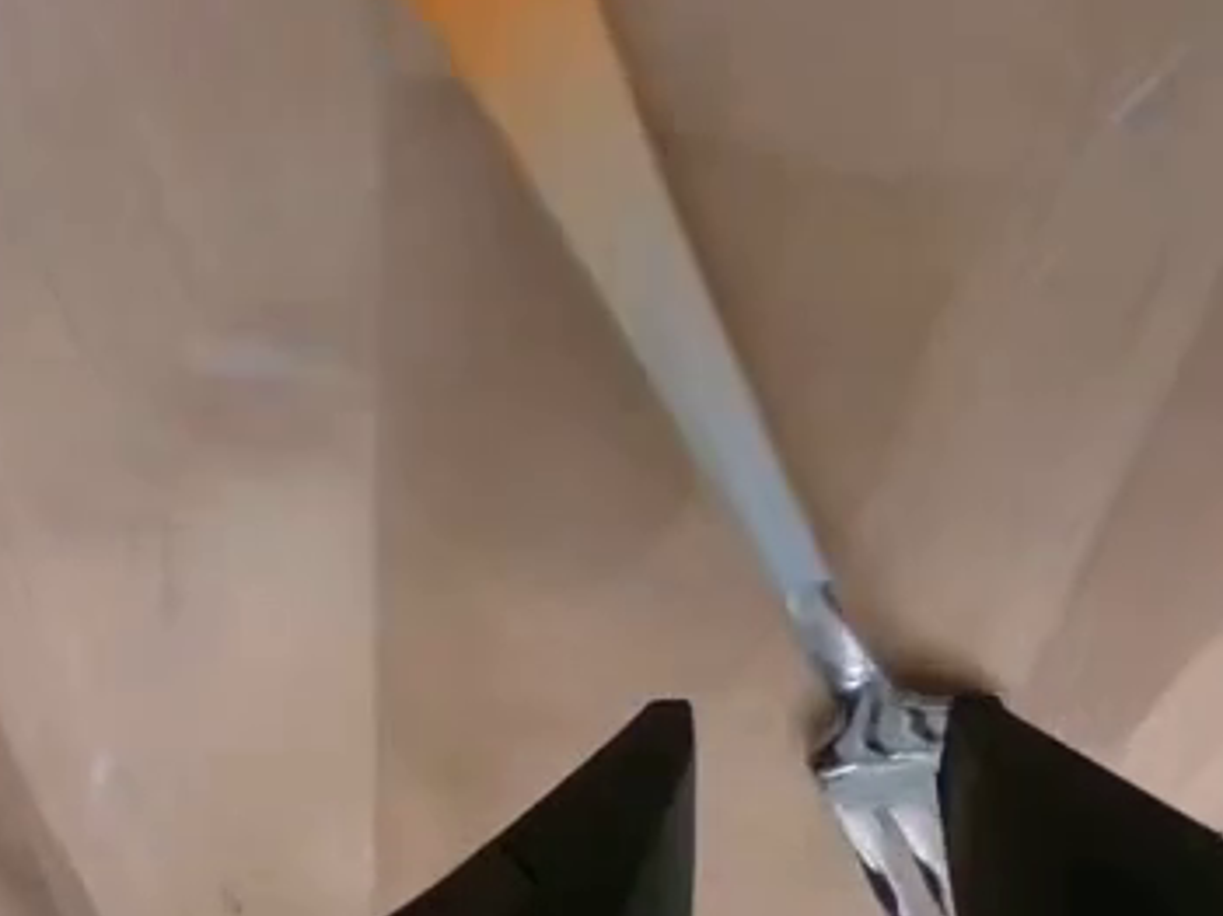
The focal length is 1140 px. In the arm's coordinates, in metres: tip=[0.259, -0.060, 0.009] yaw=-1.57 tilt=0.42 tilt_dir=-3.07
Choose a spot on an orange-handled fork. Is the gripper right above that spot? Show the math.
Orange-handled fork: pixel (658, 295)
Spot straight below the gripper: (814, 578)
Offset right in the image ≈ -0.016 m
Offset up in the image ≈ 0.037 m
Image right, in the arm's axes = (cos(yaw), sin(yaw)) = (cos(-1.57), sin(-1.57)) = (0.001, -1.000)
Image up, in the arm's axes = (-sin(yaw), cos(yaw)) = (1.000, 0.001)
Move = offset right * image right + offset up * image up = -0.016 * (0.001, -1.000) + 0.037 * (1.000, 0.001) = (0.037, 0.016) m
Target = tip + move = (0.259, -0.060) + (0.037, 0.016) = (0.296, -0.044) m
Distance to move = sqrt(0.037^2 + 0.016^2) = 0.040 m
Lined up (within 0.02 m)? 0.040 >= 0.02, so no
